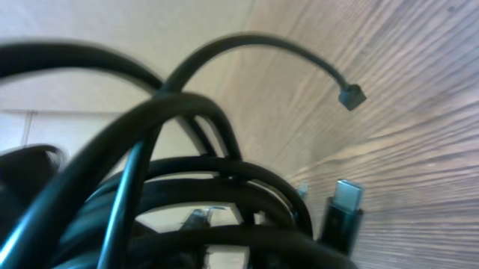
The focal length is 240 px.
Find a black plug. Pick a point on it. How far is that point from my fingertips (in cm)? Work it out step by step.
Where the fingertips would meet: at (236, 222), depth: about 9.5 cm
Black plug: at (352, 96), depth: about 26.0 cm
Forward = object depth - fingertip depth = 26.0 - 9.5 = 16.5 cm
Right of the fingertips: about 12.3 cm
Down from the fingertips: about -7.5 cm
Straight-line distance = sqrt(forward^2 + right^2 + down^2) = sqrt(16.5^2 + 12.3^2 + (-7.5)^2) = 21.9 cm
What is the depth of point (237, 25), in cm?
57.3
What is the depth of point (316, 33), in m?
0.325
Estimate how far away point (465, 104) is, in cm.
17.4
